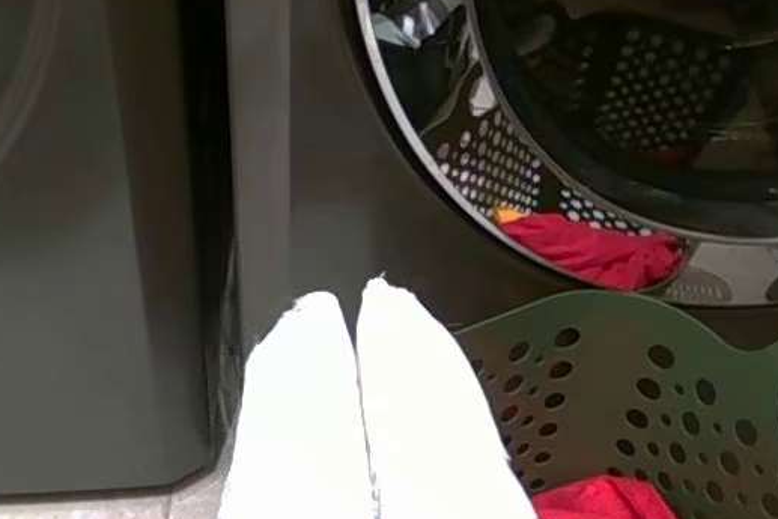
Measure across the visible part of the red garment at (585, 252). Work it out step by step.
Physical size ≈ 11.5 cm
Edge pixels: (511, 238), (676, 269)
Apparent size = √((676 - 511)² + (269 - 238)²) = 168 px
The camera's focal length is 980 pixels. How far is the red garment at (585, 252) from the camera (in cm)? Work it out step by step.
Distance = focal length × physical size / apparent size = 980 × 11.5 / 168 = 67.1 cm
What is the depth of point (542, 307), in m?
0.664
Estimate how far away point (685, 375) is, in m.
0.672
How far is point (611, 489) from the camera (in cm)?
73.0
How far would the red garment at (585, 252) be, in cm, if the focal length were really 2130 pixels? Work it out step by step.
Distance = focal length × physical size / apparent size = 2130 × 11.5 / 168 = 145.8 cm
